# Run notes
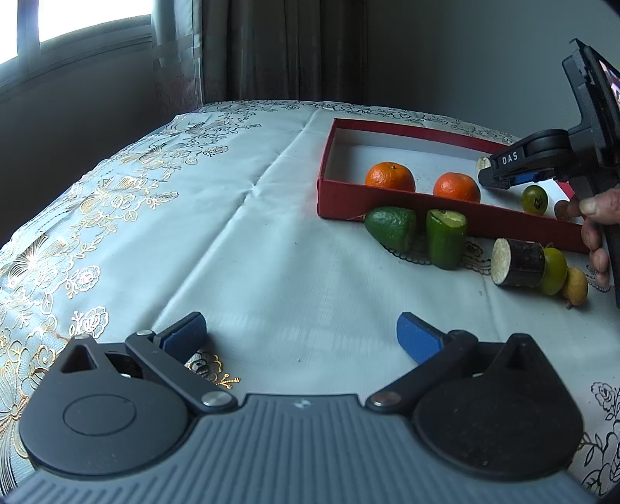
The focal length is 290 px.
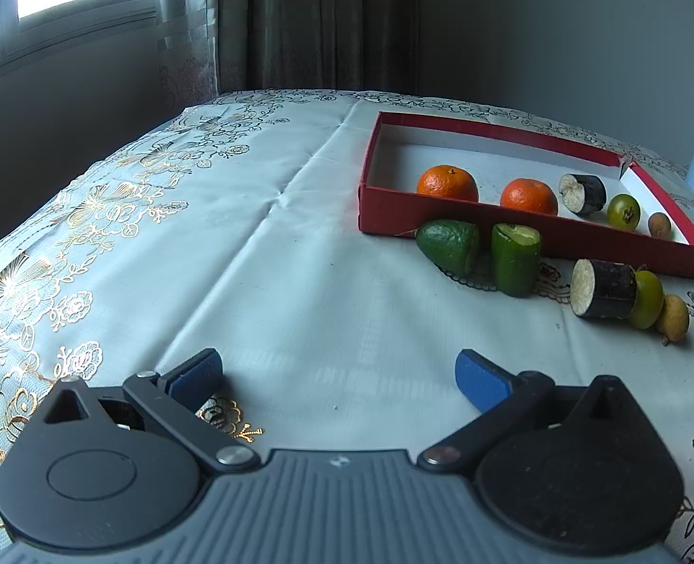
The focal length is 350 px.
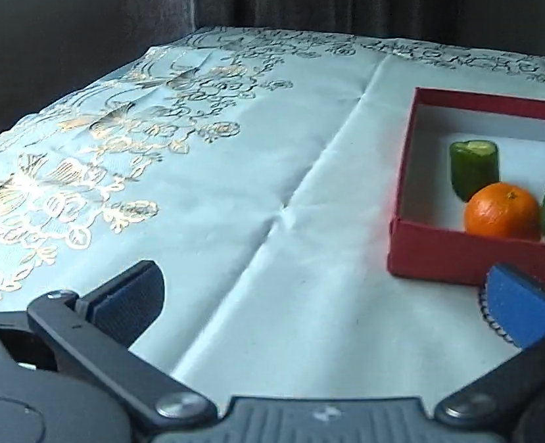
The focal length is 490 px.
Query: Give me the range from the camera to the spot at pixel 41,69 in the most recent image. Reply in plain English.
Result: I'd estimate 73.3 centimeters.
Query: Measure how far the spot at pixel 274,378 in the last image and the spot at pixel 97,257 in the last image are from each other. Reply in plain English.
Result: It's about 12.4 centimeters.
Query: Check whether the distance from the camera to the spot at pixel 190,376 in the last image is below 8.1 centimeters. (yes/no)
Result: no
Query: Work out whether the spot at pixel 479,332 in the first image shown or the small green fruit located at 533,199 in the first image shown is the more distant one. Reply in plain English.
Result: The small green fruit located at 533,199 in the first image shown.
